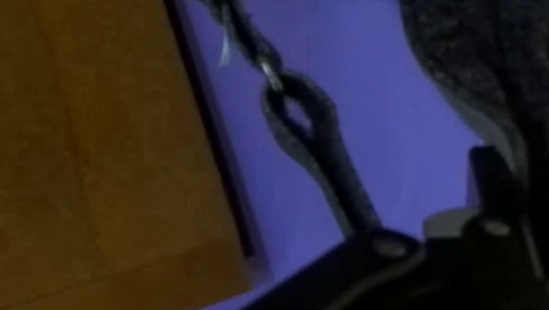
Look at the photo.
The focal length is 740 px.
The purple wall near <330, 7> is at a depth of 36.9 cm.
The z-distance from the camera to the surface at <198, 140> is 48.5 cm.
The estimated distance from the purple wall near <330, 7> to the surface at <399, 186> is 9.8 cm.
